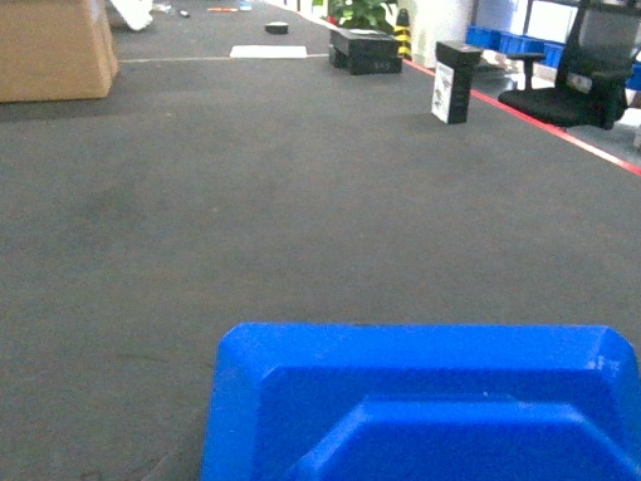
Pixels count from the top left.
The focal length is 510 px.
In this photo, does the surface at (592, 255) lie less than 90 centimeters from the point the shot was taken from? yes
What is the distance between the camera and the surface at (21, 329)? 42.9 centimeters
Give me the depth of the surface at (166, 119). 91.6 centimeters
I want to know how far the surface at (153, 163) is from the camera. 74.6 centimeters
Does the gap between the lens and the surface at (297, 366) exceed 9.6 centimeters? no
